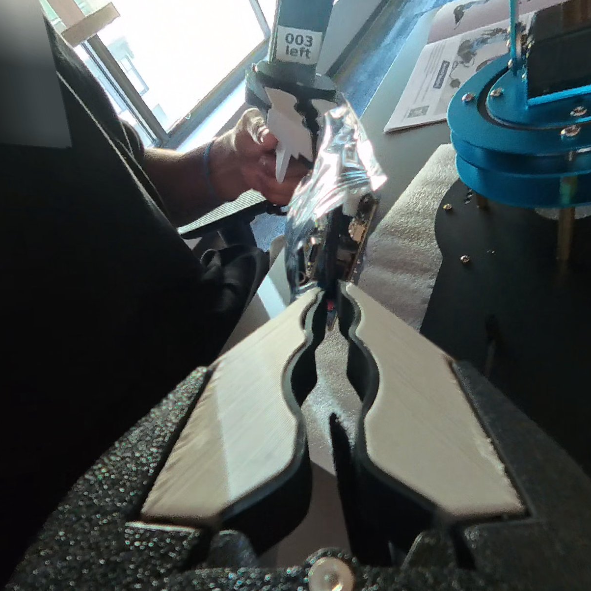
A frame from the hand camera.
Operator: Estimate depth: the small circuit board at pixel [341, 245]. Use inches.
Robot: 5.6 in.
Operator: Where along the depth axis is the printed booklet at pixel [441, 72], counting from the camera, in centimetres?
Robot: 45.3 cm.
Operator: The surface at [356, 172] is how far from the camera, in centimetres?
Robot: 15.5 cm.
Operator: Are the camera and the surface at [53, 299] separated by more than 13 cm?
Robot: Yes.
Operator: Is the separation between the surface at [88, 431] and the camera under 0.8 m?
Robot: Yes.
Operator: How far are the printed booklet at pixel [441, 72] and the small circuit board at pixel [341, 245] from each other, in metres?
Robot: 0.414 m.
